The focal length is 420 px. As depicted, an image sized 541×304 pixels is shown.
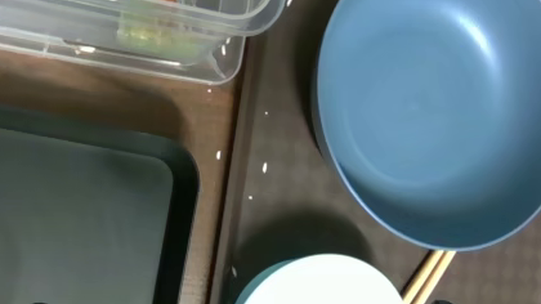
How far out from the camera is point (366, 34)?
1.025 feet

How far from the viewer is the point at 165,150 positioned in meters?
0.24

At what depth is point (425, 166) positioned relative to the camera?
32.9 cm

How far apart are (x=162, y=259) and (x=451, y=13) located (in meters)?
0.28

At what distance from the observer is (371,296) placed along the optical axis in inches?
10.59

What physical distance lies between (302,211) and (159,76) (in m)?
0.13

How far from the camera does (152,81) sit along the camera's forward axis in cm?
26.6

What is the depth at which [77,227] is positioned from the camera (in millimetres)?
244

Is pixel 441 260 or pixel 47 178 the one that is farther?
pixel 441 260

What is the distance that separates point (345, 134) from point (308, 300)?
119mm

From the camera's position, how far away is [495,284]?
0.34 meters

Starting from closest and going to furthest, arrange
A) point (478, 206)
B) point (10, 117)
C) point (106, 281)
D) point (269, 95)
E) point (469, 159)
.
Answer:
point (10, 117) < point (106, 281) < point (269, 95) < point (478, 206) < point (469, 159)

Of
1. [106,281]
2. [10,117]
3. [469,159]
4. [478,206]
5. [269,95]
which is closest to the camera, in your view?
[10,117]

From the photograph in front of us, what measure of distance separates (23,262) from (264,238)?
15.1 centimetres

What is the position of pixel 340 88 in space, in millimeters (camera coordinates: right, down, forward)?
(49, -45, 307)

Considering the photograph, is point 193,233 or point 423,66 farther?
point 423,66

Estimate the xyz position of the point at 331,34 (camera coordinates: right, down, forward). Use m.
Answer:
(0.039, -0.076, 0.281)

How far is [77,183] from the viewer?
0.24 metres

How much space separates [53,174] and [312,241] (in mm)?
176

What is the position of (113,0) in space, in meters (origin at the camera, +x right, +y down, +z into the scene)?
(-0.063, -0.061, 0.166)

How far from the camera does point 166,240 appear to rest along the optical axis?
0.853ft

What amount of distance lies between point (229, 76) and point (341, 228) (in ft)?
0.44

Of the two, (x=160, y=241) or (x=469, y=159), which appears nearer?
(x=160, y=241)
